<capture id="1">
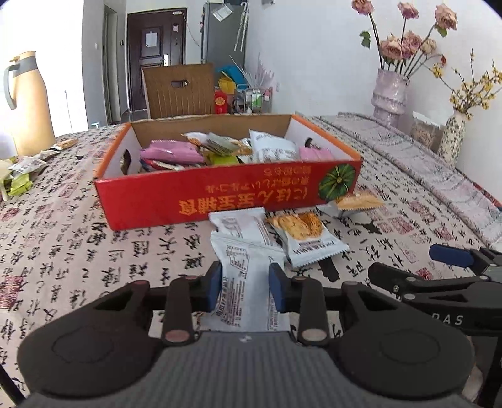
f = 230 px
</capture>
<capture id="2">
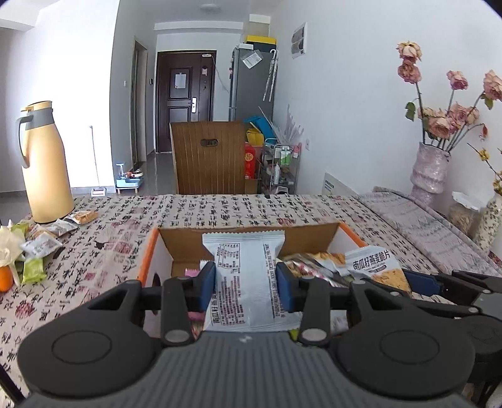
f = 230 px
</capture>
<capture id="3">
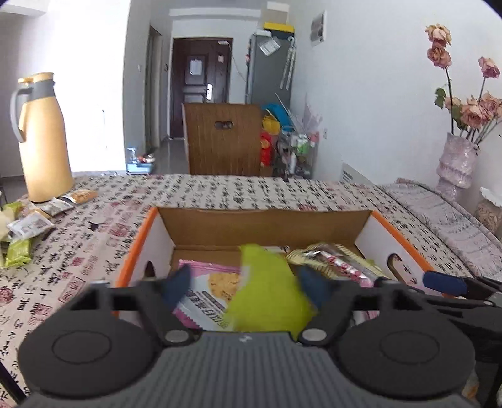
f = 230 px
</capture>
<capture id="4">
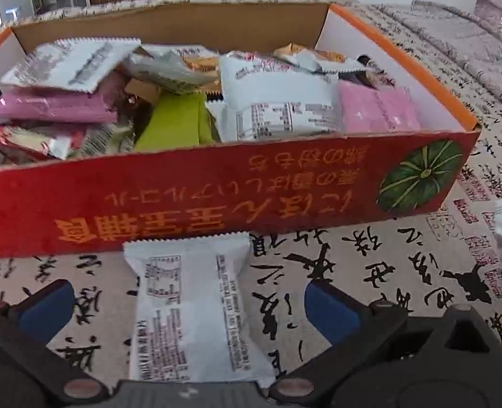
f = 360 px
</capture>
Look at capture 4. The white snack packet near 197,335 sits 14 cm from the camera.
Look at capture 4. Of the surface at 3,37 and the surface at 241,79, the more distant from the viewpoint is the surface at 3,37.
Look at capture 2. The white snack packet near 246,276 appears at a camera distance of 14 cm.
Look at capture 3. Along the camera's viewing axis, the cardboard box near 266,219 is 32 cm out.
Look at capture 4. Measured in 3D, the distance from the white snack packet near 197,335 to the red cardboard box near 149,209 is 6 cm.
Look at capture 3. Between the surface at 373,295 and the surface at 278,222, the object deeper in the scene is the surface at 278,222.
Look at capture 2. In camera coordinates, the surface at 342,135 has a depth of 138 cm.
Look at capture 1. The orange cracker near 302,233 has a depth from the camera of 24 cm.
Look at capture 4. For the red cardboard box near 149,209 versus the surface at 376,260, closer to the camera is the red cardboard box near 149,209.
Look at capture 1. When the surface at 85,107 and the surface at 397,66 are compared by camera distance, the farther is the surface at 85,107.
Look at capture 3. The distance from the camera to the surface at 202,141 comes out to 105 cm.
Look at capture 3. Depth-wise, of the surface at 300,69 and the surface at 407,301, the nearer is the surface at 407,301.
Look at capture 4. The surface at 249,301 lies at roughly 17 cm from the camera.
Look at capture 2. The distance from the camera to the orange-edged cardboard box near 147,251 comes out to 29 cm.
